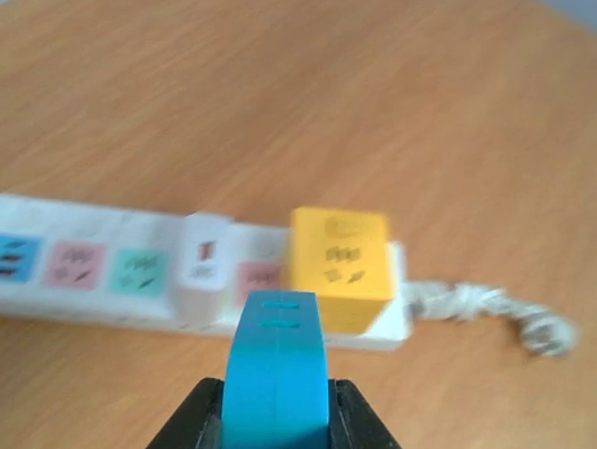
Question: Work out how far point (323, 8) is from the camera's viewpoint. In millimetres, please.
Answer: 570 mm

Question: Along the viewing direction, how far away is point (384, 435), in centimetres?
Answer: 7.1 cm

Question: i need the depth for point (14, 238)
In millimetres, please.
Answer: 325 mm

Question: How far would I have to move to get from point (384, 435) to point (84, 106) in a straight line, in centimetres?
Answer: 43.4 cm

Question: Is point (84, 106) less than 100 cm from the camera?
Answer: Yep

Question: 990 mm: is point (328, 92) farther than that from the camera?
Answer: Nope

